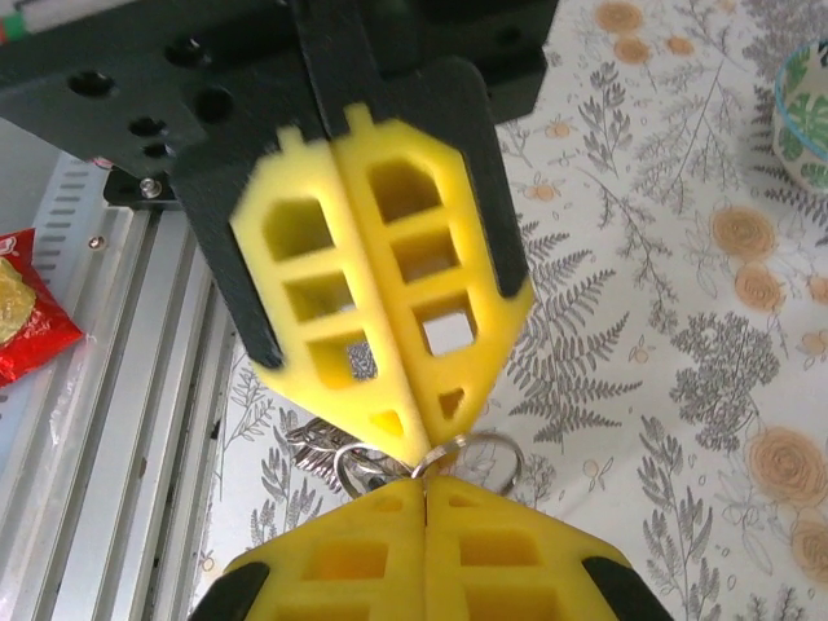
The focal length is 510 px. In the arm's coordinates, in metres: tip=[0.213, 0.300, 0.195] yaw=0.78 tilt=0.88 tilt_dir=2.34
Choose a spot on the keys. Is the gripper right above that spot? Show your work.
Keys: pixel (315, 446)
Where the gripper would land: (419, 530)
Error right in the image: about -0.056 m
Error up in the image: about 0.044 m
Image right, in the arm's axes = (cos(yaw), sin(yaw)) = (cos(0.78), sin(0.78)) = (0.711, 0.703)
Image up, in the arm's axes = (-sin(yaw), cos(yaw)) = (-0.703, 0.711)
Move = error right * image right + error up * image up = -0.056 * (0.711, 0.703) + 0.044 * (-0.703, 0.711) = (-0.071, -0.008) m
Goal = tip + move = (0.213, 0.300) + (-0.071, -0.008) = (0.142, 0.292) m
Distance to move = sqrt((-0.071)^2 + (-0.008)^2) = 0.071 m
Lined up (within 0.02 m)? 0.071 >= 0.02, so no
